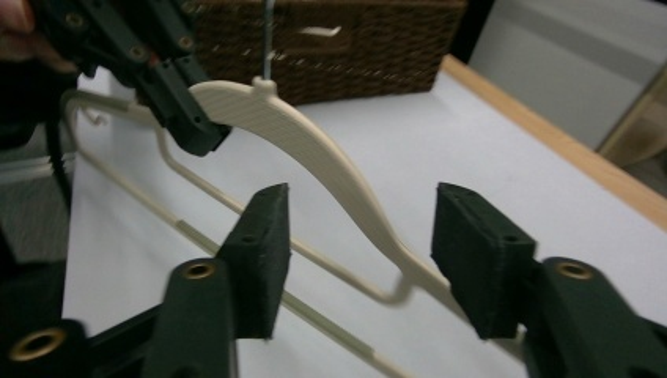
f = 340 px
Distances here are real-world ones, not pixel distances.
Straight-line distance, point (131, 221) to point (298, 322)? -> 158mm
Estimate the true distance between point (593, 93) and point (255, 265). -> 1562mm
Camera-wise, point (428, 41) or point (222, 92), which is closer? -> point (222, 92)
depth from camera for point (593, 93) -> 1239mm
Estimate the camera's range to point (608, 84). -> 1197mm
What distance separates point (608, 84) from point (222, 92)? -> 1501mm
Depth of point (255, 265) from the viewer? -> 69mm
